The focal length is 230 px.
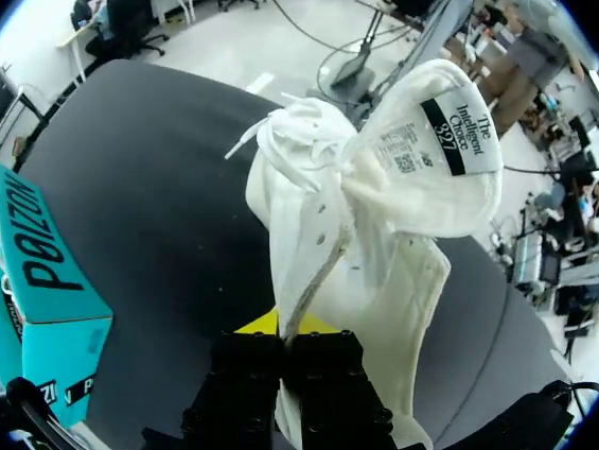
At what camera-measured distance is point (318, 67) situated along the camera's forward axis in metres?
1.453

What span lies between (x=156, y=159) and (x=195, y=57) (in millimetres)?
1861

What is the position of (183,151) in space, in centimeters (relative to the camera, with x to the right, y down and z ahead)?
(-16.8, -10.8, 28.4)

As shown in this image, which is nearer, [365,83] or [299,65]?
[365,83]

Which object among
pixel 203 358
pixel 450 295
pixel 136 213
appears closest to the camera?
pixel 203 358

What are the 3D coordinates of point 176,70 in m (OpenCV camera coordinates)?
(-0.257, -0.330, 0.338)

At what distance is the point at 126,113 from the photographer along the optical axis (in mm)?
295

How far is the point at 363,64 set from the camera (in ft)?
2.563

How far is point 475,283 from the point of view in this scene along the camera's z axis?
0.282m

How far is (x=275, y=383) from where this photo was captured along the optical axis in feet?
0.207

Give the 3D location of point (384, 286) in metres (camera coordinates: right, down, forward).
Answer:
(0.059, 0.042, 0.144)

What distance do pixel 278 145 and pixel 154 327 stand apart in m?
0.257

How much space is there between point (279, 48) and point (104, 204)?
195.6cm

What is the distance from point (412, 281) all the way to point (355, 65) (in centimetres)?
106.2

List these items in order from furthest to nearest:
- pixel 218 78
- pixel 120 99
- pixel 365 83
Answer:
pixel 218 78
pixel 365 83
pixel 120 99

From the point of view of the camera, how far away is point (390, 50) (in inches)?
65.33

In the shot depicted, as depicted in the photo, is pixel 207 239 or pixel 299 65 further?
pixel 299 65

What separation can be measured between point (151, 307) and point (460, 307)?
0.443 metres

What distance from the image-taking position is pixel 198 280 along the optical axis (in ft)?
0.788

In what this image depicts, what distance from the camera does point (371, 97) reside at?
3.112ft

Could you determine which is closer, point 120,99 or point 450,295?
point 450,295

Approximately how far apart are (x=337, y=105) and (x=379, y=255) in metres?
0.943

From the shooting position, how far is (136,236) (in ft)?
0.796
